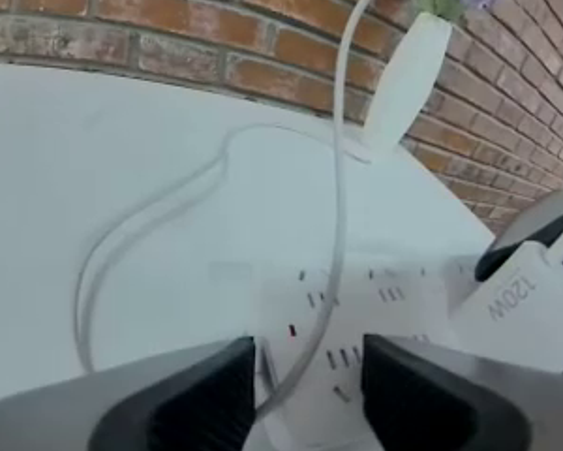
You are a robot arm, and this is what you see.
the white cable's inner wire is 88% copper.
I want the one farther from the camera, the spot at 333,64 or the spot at 85,61. Reply in plain English. Looks like the spot at 333,64.
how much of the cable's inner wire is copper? 88% of it
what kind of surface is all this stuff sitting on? it's sitting on a plain, smooth white tabletop.
Tell me which of the white vase at 417,66 and the spot at 468,123 is more distant from the lens. Reply in plain English. The spot at 468,123, by depth.
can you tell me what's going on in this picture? a gripper with two dark fingers is reaching over a white surface, with a white cable running between the fingers and curving across the view. below it is a white power strip with sockets, and a white block marked 120W sits to the right. a white vase with some flowers stands at the back by a brick wall.
Of the two, the spot at 102,0 and the spot at 526,303, which one is farther back? Reply in plain English. The spot at 102,0 is further.
